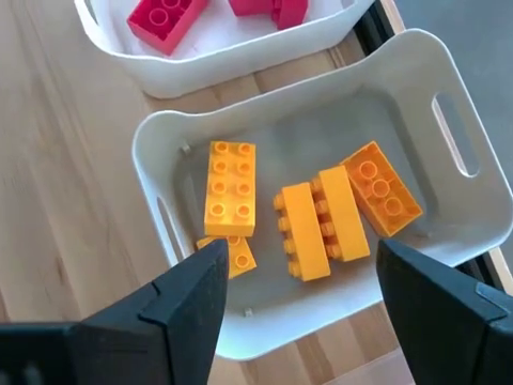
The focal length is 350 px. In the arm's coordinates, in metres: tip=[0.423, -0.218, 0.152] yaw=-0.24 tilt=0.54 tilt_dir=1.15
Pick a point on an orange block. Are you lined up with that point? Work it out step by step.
Orange block: pixel (242, 261)
Where the gripper would land: (266, 252)
Error right in the picture ≈ -0.019 m
Error up in the picture ≈ -0.007 m
Picture right, in the arm's axes = (cos(yaw), sin(yaw)) = (cos(-0.24), sin(-0.24)) = (0.971, -0.238)
Picture up, in the arm's axes = (-sin(yaw), cos(yaw)) = (0.238, 0.971)
Move = error right · picture right + error up · picture up = -0.019 · (0.971, -0.238) + (-0.007) · (0.238, 0.971) = (-0.020, -0.002) m
New position = tip + move = (0.423, -0.218) + (-0.020, -0.002) = (0.403, -0.220) m
Length of the move = √((-0.020)² + (-0.002)²) = 0.02010 m
Lined up (within 0.02 m)? 0.02010 ≥ 0.02, so no
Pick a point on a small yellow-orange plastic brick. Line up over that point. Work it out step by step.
Small yellow-orange plastic brick: pixel (294, 204)
Where the gripper would land: (266, 252)
Error right in the picture ≈ 0.016 m
Error up in the picture ≈ 0.032 m
Picture right, in the arm's axes = (cos(yaw), sin(yaw)) = (cos(-0.24), sin(-0.24)) = (0.971, -0.238)
Picture up, in the arm's axes = (-sin(yaw), cos(yaw)) = (0.238, 0.971)
Move = error right · picture right + error up · picture up = 0.016 · (0.971, -0.238) + 0.032 · (0.238, 0.971) = (0.023, 0.027) m
New position = tip + move = (0.423, -0.218) + (0.023, 0.027) = (0.446, -0.191) m
Length of the move = √(0.023² + 0.027²) = 0.035 m
Lined up before the move (within 0.02 m)? 0.035 ≥ 0.02, so no
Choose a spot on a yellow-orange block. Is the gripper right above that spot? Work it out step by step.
Yellow-orange block: pixel (385, 199)
Where the gripper would land: (266, 252)
Error right in the picture ≈ 0.086 m
Error up in the picture ≈ 0.039 m
Picture right, in the arm's axes = (cos(yaw), sin(yaw)) = (cos(-0.24), sin(-0.24)) = (0.971, -0.238)
Picture up, in the arm's axes = (-sin(yaw), cos(yaw)) = (0.238, 0.971)
Move = error right · picture right + error up · picture up = 0.086 · (0.971, -0.238) + 0.039 · (0.238, 0.971) = (0.093, 0.017) m
New position = tip + move = (0.423, -0.218) + (0.093, 0.017) = (0.516, -0.201) m
Length of the move = √(0.093² + 0.017²) = 0.095 m
Lined up (within 0.02 m)? 0.095 ≥ 0.02, so no
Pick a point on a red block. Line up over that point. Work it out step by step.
Red block: pixel (161, 19)
Where the gripper would land: (266, 252)
Error right in the picture ≈ -0.080 m
Error up in the picture ≈ 0.169 m
Picture right, in the arm's axes = (cos(yaw), sin(yaw)) = (cos(-0.24), sin(-0.24)) = (0.971, -0.238)
Picture up, in the arm's axes = (-sin(yaw), cos(yaw)) = (0.238, 0.971)
Move = error right · picture right + error up · picture up = -0.080 · (0.971, -0.238) + 0.169 · (0.238, 0.971) = (-0.037, 0.183) m
New position = tip + move = (0.423, -0.218) + (-0.037, 0.183) = (0.386, -0.035) m
Length of the move = √((-0.037)² + 0.183²) = 0.187 m
Lined up before the move (within 0.02 m)? 0.187 ≥ 0.02, so no
